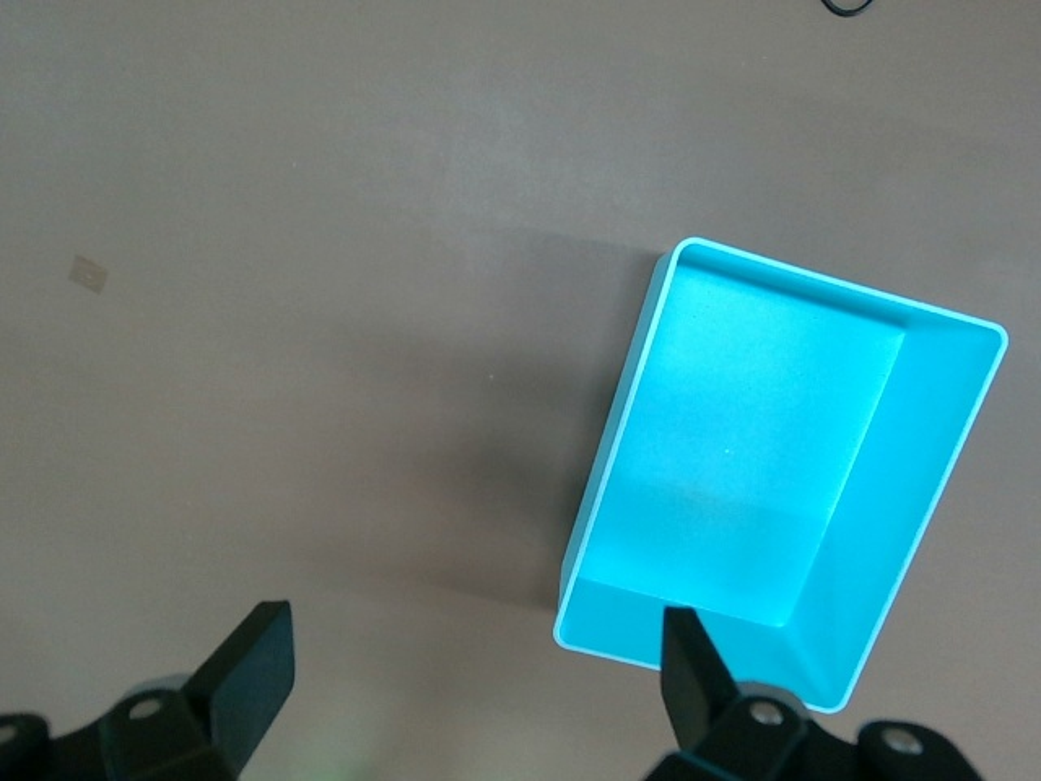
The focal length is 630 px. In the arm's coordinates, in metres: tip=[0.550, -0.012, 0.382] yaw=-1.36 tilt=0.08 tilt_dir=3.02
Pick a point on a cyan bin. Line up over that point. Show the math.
Cyan bin: at (936, 490)
Going straight down, the gripper lands at: (518, 379)
Gap right in the image ≈ 0.303 m
Gap up in the image ≈ -0.068 m
Image right, in the arm's axes = (cos(yaw), sin(yaw)) = (cos(-1.36), sin(-1.36)) = (0.209, -0.978)
Image up, in the arm's axes = (-sin(yaw), cos(yaw)) = (0.978, 0.209)
Move = gap right · image right + gap up · image up = 0.303 · (0.209, -0.978) + (-0.068) · (0.978, 0.209) = (-0.003, -0.311) m
Target = tip + move = (0.550, -0.012) + (-0.003, -0.311) = (0.547, -0.323) m
Length of the move = √((-0.003)² + (-0.311)²) = 0.311 m
Already lined up (within 0.02 m)? 0.311 ≥ 0.02, so no
